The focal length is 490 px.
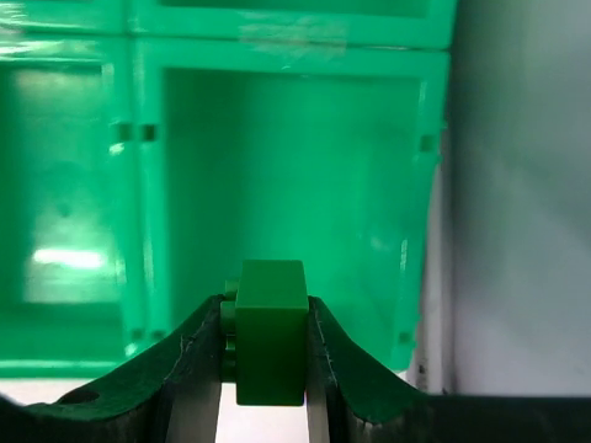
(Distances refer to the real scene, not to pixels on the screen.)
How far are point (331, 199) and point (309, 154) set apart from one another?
2.9 cm

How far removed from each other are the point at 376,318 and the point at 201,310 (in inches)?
5.73

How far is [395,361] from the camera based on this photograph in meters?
0.227

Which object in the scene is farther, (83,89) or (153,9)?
(83,89)

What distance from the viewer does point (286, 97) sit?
0.262 metres

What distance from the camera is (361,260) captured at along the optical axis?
286 millimetres

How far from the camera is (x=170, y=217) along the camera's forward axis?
20.1cm

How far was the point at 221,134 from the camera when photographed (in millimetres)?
263

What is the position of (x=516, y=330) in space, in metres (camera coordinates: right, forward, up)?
(0.119, 0.259, -0.059)

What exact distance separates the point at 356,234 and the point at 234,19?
5.83 inches

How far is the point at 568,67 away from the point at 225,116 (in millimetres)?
159

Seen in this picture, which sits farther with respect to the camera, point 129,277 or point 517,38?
point 517,38

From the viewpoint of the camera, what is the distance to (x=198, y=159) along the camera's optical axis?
0.263m

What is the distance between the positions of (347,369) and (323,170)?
19.5 cm

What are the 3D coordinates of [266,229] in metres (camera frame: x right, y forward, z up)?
(-0.017, 0.282, -0.005)

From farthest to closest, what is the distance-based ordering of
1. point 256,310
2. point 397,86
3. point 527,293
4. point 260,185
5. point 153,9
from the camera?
point 260,185, point 527,293, point 397,86, point 153,9, point 256,310

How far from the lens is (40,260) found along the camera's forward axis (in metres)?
0.276

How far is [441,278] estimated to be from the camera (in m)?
0.328

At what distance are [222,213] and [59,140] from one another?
9.5 cm

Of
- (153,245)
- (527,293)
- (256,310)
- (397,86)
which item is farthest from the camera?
(527,293)

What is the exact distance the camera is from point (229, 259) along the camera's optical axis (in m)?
0.286

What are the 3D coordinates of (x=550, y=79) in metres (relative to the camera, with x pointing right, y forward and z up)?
(0.105, 0.204, 0.059)
